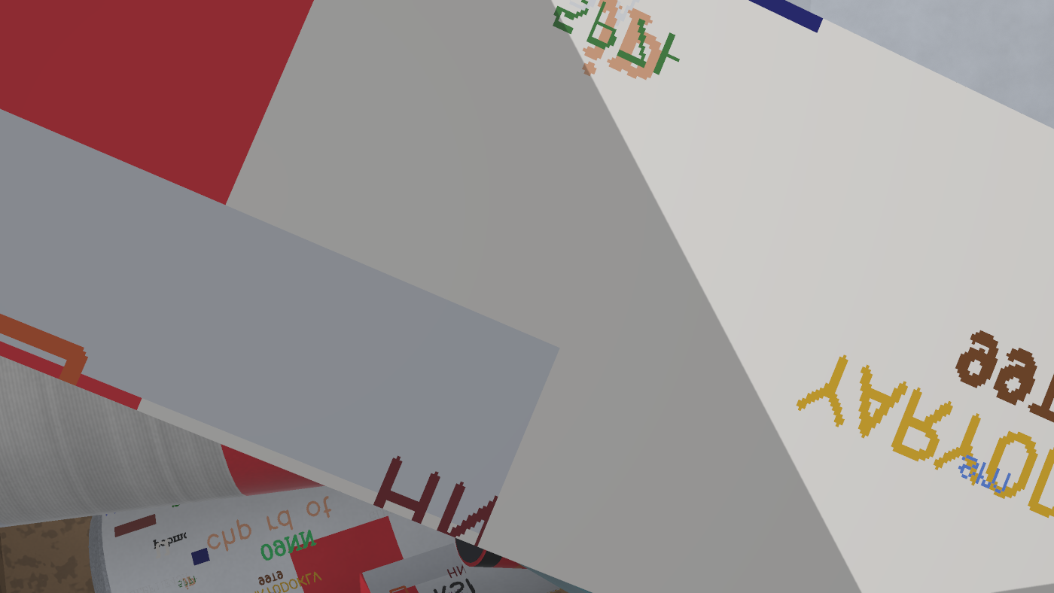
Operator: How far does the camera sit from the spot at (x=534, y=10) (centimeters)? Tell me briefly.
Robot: 17.2 centimetres from the camera.
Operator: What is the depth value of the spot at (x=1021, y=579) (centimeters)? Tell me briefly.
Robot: Roughly 18.2 centimetres from the viewpoint.
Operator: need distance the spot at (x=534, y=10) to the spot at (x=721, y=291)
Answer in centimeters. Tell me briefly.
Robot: Just about 3.5 centimetres.
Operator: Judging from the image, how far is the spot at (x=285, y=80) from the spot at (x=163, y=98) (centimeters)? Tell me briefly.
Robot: About 1.2 centimetres.
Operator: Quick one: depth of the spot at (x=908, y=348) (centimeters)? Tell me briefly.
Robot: It's roughly 18.0 centimetres from the lens.
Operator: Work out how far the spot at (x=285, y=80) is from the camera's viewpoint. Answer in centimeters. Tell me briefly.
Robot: That's 16.7 centimetres.
